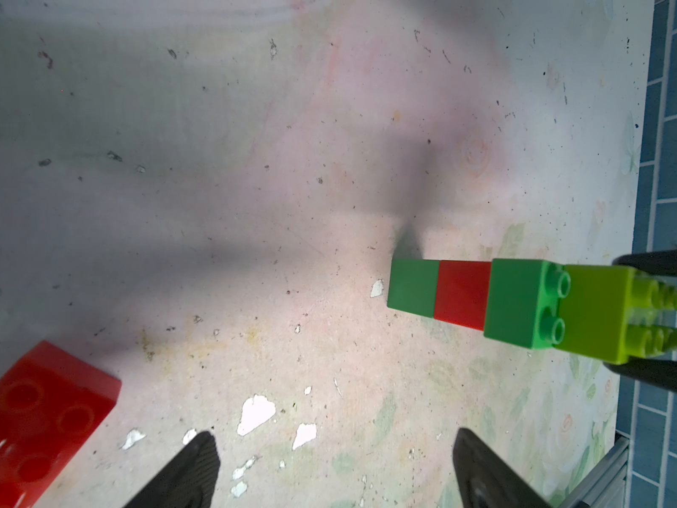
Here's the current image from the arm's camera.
Lining the jaws up with the lime brick near [591, 314] requires a translation of 9.8 cm right and 2.5 cm up.
Lining the jaws up with the red oblong brick near [24, 418] requires a translation of 10.0 cm left and 0.8 cm up.
The red oblong brick near [24, 418] sits 9.1 cm from the camera.
The lime brick near [591, 314] lies ahead of the gripper tips, along the gripper axis, by 2.8 cm.
